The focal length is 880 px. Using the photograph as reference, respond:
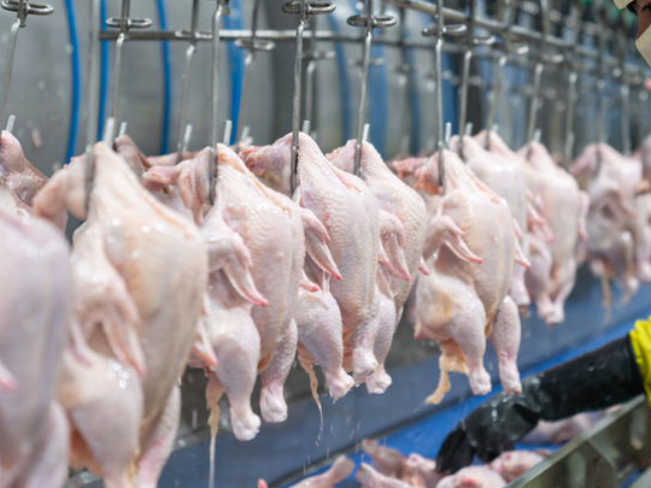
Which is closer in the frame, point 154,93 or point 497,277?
point 497,277

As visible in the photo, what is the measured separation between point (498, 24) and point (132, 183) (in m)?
1.88

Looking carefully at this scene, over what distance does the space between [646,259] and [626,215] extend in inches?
17.4

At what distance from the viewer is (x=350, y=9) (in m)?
4.06

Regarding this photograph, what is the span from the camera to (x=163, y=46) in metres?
3.09

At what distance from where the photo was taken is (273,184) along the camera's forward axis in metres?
2.71

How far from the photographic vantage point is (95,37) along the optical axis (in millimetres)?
1288

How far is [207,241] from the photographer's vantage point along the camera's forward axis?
1.54 m

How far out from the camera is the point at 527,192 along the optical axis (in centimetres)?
274

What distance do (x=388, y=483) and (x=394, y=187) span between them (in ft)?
3.07

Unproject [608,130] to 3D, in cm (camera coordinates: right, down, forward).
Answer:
(223, -89, 693)

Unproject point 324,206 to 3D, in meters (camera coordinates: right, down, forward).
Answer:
(0.00, -0.08, 1.86)

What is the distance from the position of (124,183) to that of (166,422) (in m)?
0.38

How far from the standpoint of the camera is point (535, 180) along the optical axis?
3.09m

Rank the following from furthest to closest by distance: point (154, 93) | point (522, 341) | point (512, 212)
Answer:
point (522, 341) > point (154, 93) > point (512, 212)

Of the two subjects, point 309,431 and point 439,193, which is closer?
point 439,193

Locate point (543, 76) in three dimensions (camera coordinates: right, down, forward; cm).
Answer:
(141, -109, 570)

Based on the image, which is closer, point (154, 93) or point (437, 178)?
point (437, 178)

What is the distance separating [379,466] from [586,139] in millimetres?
4078

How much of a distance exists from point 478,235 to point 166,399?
3.67ft

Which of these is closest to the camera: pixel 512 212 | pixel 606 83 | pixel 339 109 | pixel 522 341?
pixel 512 212

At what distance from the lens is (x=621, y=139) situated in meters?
7.22

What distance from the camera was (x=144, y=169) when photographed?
1978 millimetres
